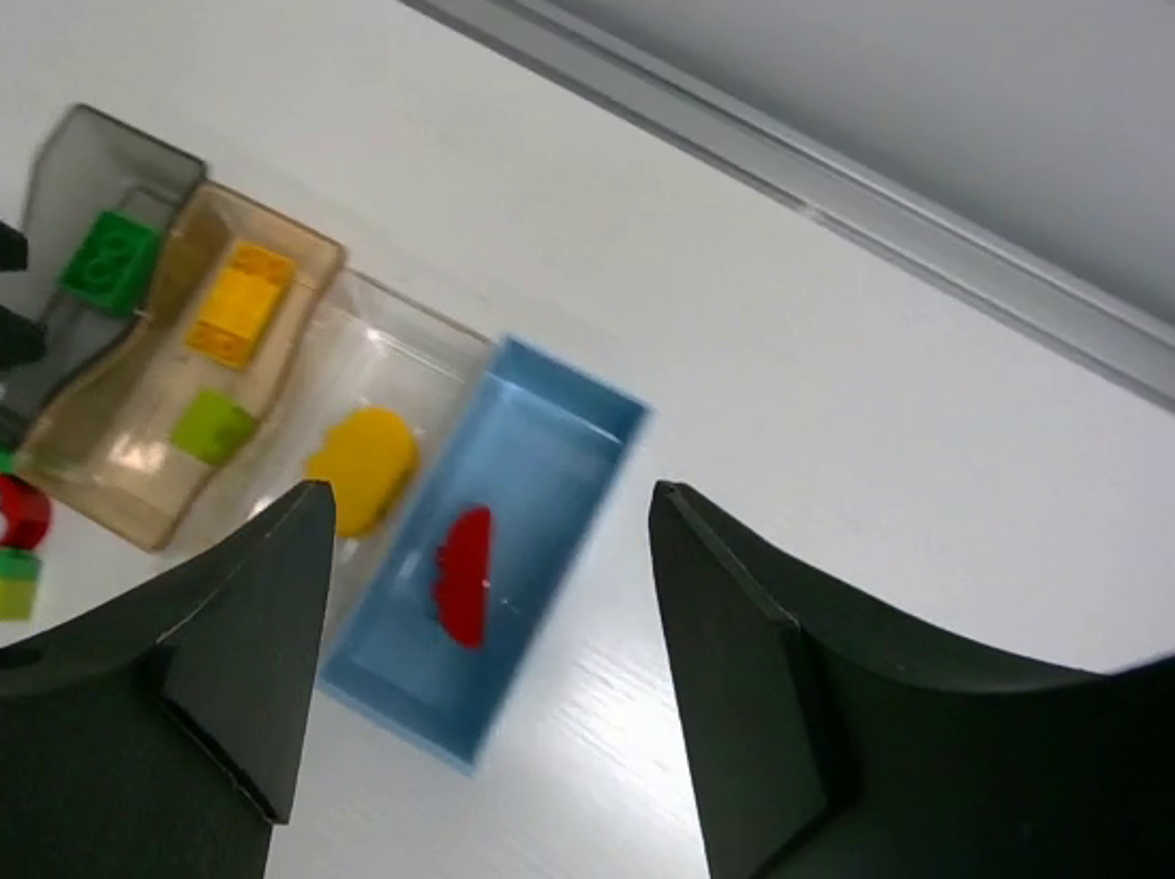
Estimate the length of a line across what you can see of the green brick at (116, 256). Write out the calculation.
Physical span ≈ 4.8 cm
Opposite edges: (92, 301), (136, 220)
Span in pixels = √((136 − 92)² + (301 − 220)²) = 92 px
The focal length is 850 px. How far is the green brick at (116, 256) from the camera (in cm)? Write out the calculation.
Depth = focal length × physical span ÷ span in pixels = 850 × 4.8 ÷ 92 = 44.3 cm
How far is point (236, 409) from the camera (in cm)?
40.4
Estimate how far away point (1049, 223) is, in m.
0.464
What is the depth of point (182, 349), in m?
0.443
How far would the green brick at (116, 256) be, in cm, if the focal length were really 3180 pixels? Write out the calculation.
Depth = focal length × physical span ÷ span in pixels = 3180 × 4.8 ÷ 92 = 165.9 cm
